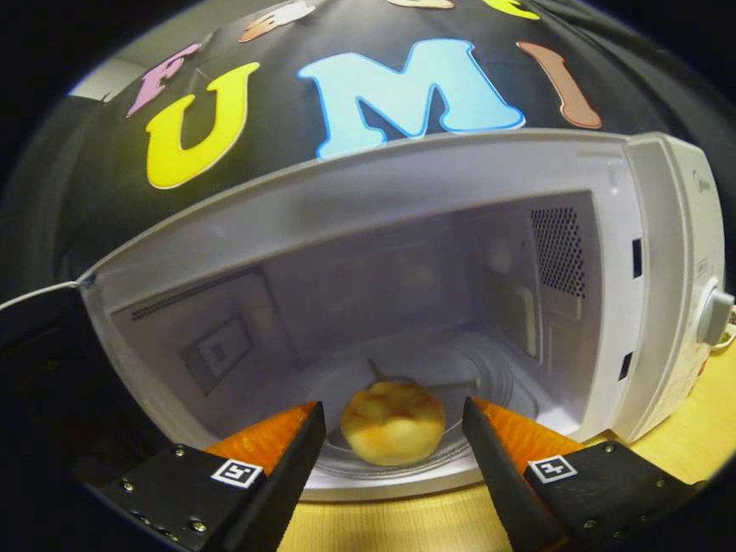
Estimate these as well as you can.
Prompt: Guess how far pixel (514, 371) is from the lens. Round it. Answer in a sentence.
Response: Pixel (514, 371) is at a depth of 21 cm.

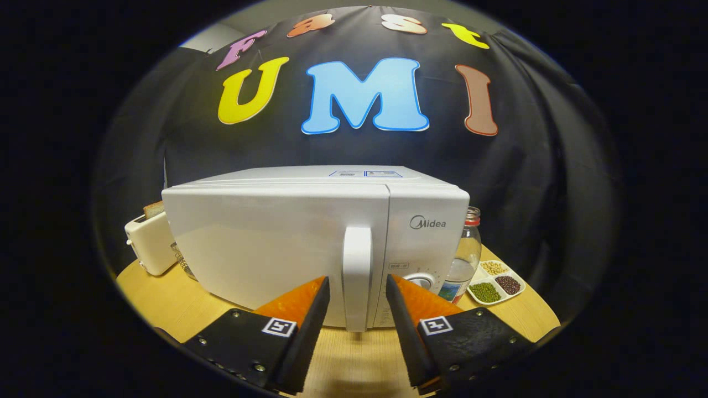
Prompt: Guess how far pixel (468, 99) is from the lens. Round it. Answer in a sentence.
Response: Pixel (468, 99) is at a depth of 37 cm.

